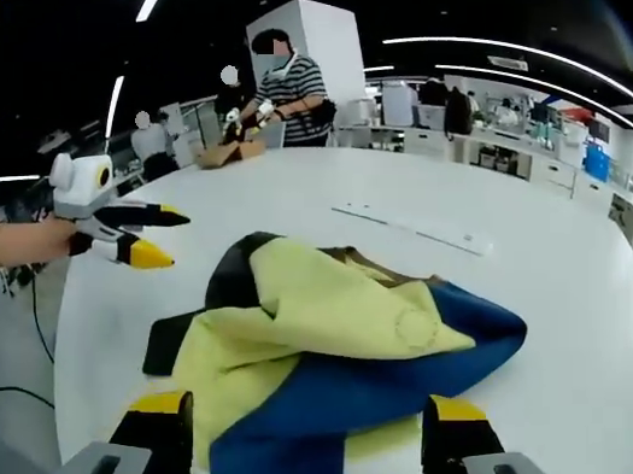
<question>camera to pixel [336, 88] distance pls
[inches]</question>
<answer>108 in.</answer>
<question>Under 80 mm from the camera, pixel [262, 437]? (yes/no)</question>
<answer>No.</answer>
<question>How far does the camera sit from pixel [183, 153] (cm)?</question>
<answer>482 cm.</answer>
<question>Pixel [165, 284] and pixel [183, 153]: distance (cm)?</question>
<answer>553 cm.</answer>
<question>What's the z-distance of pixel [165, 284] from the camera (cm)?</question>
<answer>34 cm.</answer>
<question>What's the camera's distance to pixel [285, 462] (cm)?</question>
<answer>12 cm.</answer>
